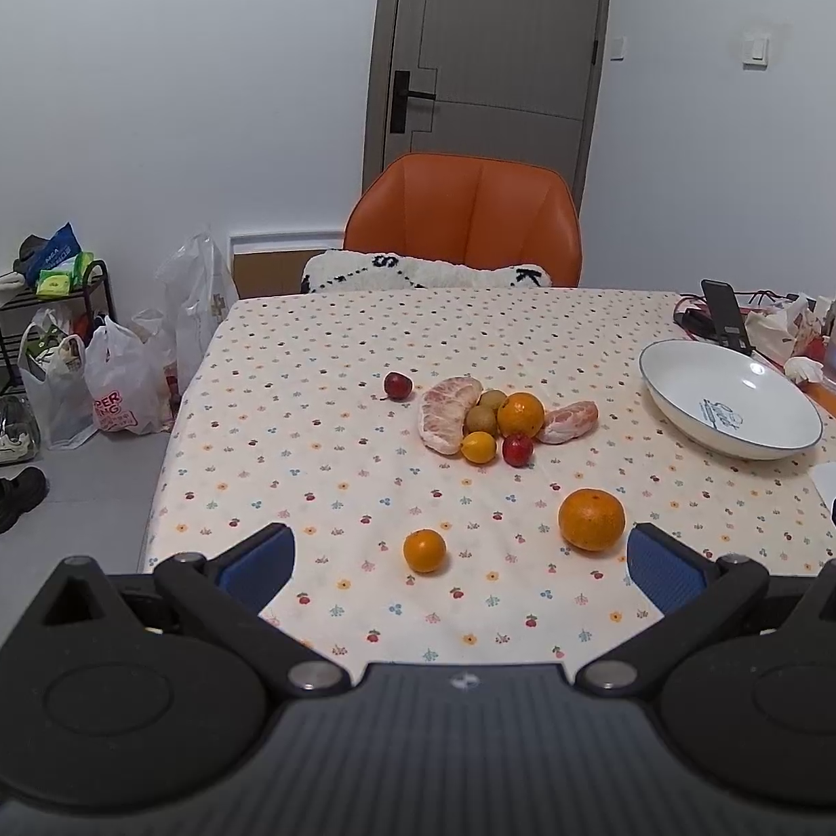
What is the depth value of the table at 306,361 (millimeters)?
487 mm

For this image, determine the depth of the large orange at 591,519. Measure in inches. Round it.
12 in

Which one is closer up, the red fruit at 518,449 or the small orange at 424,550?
The small orange

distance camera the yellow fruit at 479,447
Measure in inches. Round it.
15 in

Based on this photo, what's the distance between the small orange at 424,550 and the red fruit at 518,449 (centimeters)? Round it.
12 cm

